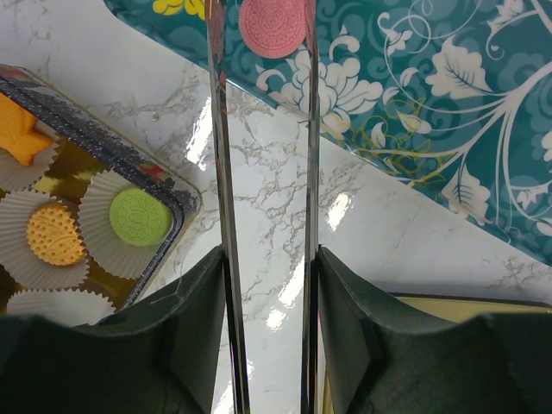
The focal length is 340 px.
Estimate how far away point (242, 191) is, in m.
0.251
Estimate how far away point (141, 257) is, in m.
0.249
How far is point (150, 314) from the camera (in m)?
0.077
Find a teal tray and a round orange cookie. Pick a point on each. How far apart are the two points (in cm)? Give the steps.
Teal tray: pixel (435, 86), depth ≈ 22.0 cm
Round orange cookie: pixel (53, 236), depth ≈ 25.0 cm
Offset across the image ≈ 29.1 cm
Depth offset = 25.0 - 22.0 = 3.0 cm
Straight-line distance = sqrt(offset across the image^2 + depth offset^2) = sqrt(29.1^2 + 3.0^2) = 29.3 cm
